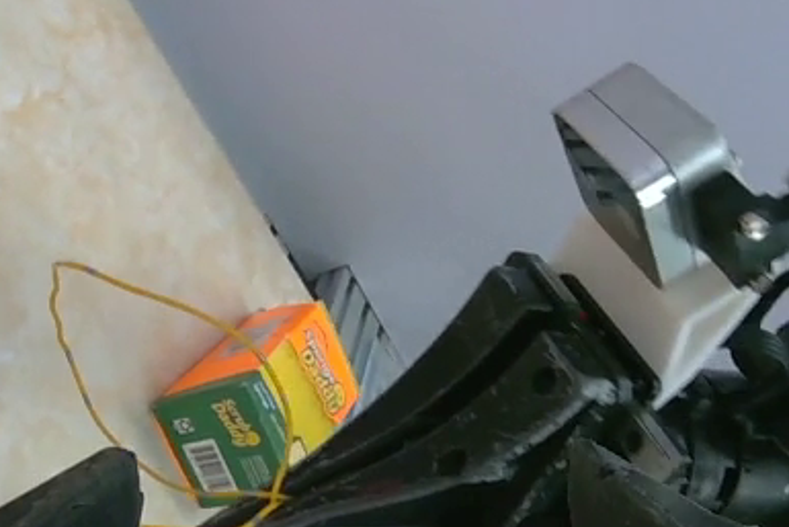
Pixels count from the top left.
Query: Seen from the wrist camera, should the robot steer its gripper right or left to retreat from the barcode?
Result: Right.
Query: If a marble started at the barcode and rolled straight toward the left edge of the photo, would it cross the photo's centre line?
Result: No.
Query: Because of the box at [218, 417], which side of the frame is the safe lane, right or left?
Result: Right.
